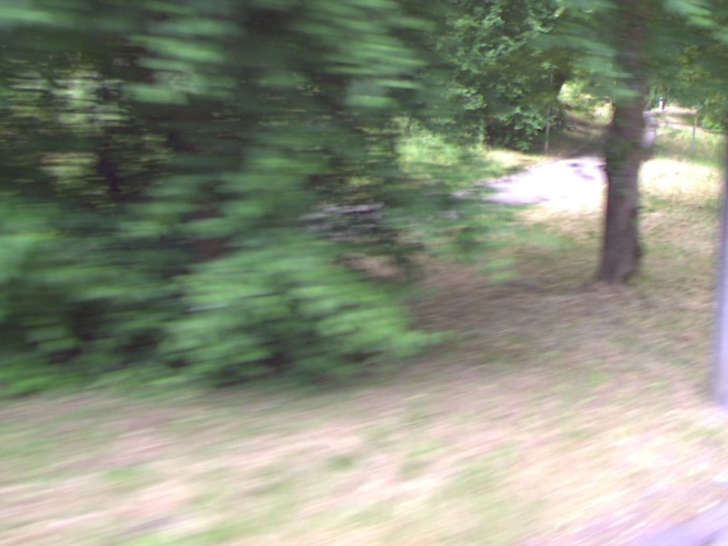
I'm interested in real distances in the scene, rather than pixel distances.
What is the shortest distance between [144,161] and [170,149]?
149 centimetres

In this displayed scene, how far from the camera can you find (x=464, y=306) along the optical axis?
335 inches

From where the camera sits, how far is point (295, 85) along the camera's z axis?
4.74 m

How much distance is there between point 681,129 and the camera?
9.19m

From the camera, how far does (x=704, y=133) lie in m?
45.1

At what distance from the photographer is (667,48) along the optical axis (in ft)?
16.1

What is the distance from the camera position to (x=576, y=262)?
11649 millimetres

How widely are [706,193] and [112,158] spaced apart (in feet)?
62.0

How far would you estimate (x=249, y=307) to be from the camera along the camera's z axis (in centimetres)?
516

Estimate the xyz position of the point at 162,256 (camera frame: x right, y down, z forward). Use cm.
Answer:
(-120, -10, 538)

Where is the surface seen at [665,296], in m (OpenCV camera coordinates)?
(2.98, 0.22, 9.07)

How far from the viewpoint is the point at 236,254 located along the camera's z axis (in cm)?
449

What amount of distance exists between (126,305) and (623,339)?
4047 millimetres

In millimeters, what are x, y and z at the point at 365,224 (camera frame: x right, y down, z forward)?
(8, -285, 5478)

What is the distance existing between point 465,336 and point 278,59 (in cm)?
348

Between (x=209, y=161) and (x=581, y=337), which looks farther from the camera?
(x=581, y=337)

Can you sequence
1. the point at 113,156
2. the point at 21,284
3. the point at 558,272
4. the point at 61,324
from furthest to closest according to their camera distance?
the point at 558,272 → the point at 113,156 → the point at 61,324 → the point at 21,284

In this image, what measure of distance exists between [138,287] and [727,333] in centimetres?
353

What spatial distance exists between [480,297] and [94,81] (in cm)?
425

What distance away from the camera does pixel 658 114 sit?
9.23 m

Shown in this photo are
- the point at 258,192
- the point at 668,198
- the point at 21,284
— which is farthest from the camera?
the point at 668,198

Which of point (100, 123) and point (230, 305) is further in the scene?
point (100, 123)

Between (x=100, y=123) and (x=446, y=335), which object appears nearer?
(x=100, y=123)
